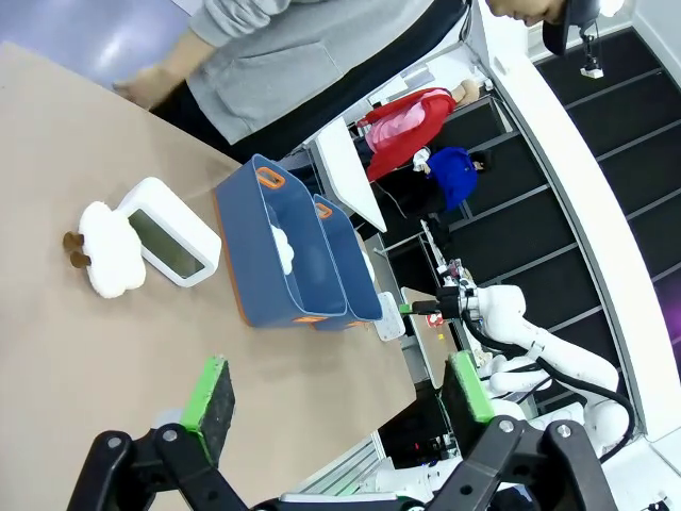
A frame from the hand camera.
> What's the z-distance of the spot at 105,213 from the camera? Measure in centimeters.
Around 35.6 cm.
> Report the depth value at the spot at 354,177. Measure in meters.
Around 1.732 m.
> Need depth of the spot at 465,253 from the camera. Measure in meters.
Around 4.689 m.
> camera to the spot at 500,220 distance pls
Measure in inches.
Around 176.1 in.
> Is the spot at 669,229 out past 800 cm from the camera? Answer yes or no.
No.
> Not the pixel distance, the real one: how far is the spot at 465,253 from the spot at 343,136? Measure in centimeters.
Around 327.1 cm.
